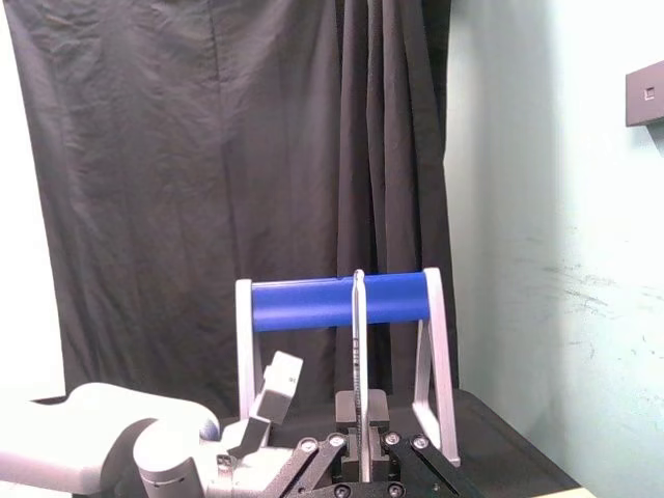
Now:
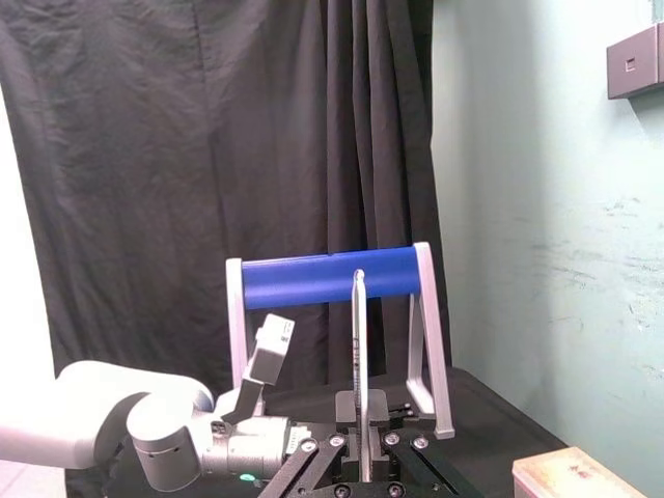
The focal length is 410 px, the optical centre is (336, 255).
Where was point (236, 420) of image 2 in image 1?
[241, 454]
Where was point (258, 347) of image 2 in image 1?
[266, 387]
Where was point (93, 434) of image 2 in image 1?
[100, 462]
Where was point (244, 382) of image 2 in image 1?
[251, 419]
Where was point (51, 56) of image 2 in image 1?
[70, 64]
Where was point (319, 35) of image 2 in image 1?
[334, 49]
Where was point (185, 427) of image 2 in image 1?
[190, 458]
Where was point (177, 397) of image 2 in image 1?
[184, 426]
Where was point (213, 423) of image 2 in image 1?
[219, 456]
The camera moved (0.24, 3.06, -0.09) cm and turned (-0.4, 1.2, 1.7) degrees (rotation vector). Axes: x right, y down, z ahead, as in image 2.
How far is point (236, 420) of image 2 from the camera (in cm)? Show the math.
In image 1: (241, 454)
Lens distortion: small
With the camera's turn undone = (241, 454) rotated by (0.4, -1.2, -1.7) degrees = (238, 454)
Disparity in y = 454 - 420 = 34 px
Pixels from centre = 454 - 255 = 199 px
Depth = (focal length × move down - pixels from centre × move ahead) / disparity = (410 × 3.06 - 199 × (-0.09)) / 34 = (1254.6 - (-17.91)) / 34 = 1272.51 / 34 = 37.4 cm
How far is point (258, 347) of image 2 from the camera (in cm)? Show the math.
In image 1: (266, 387)
Lens distortion: small
With the camera's turn undone = (266, 387) rotated by (0.4, -1.2, -1.7) degrees = (261, 386)
Disparity in y = 386 - 347 = 39 px
Pixels from centre = 386 - 255 = 131 px
Depth = (focal length × move down - pixels from centre × move ahead) / disparity = (410 × 3.06 - 131 × (-0.09)) / 39 = (1254.6 - (-11.79)) / 39 = 1266.39 / 39 = 32.5 cm
